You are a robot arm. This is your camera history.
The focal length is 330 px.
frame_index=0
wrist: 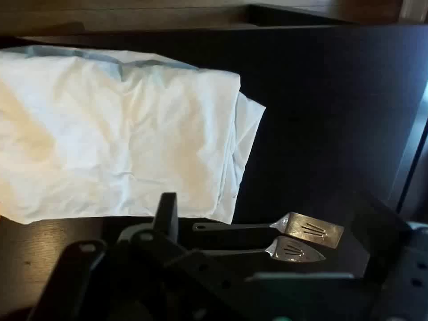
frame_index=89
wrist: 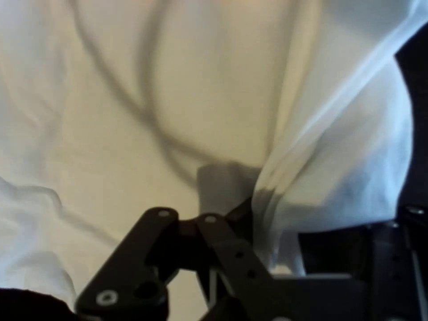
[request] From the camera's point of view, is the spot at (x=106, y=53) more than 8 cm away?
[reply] yep
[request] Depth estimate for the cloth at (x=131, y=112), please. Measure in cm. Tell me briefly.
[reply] Around 17.3 cm.
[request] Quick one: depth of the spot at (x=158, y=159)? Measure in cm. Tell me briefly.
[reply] Its depth is about 18.1 cm.
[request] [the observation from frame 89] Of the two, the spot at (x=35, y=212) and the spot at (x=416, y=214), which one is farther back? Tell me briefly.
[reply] It would be the spot at (x=35, y=212).
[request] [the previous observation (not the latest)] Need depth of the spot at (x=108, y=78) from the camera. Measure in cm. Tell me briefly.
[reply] The depth is 41.5 cm.
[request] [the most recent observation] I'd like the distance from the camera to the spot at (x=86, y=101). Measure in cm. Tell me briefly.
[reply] About 17.3 cm from the camera.
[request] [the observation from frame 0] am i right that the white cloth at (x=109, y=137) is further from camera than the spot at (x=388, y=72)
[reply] nope
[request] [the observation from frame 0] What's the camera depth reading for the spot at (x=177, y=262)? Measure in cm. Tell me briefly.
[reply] 9.3 cm or so.
